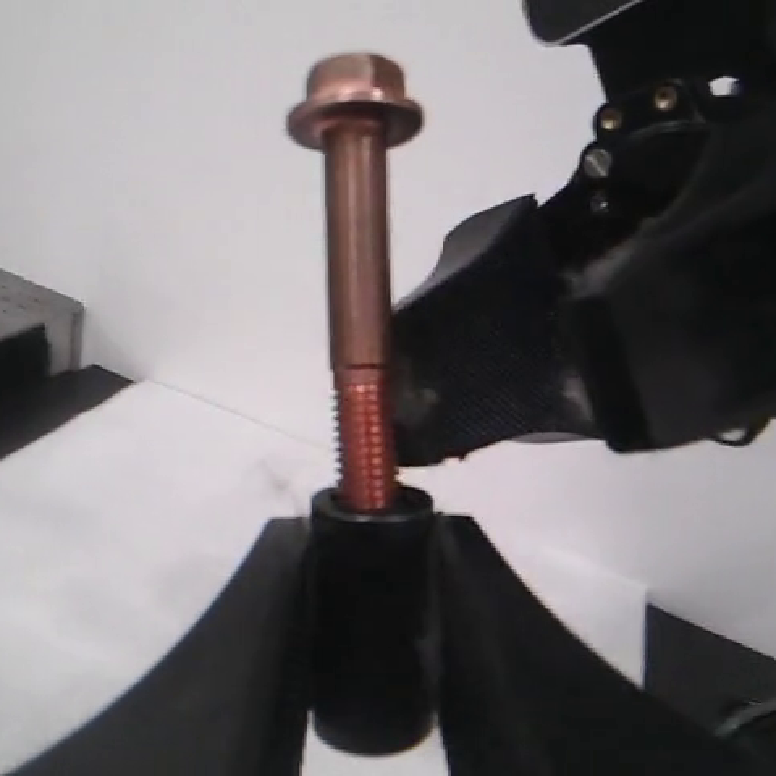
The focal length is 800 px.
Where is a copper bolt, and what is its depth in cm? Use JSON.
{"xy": [358, 113], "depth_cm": 10.7}
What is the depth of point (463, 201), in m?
0.718
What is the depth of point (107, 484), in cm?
75.2
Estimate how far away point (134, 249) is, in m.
0.890
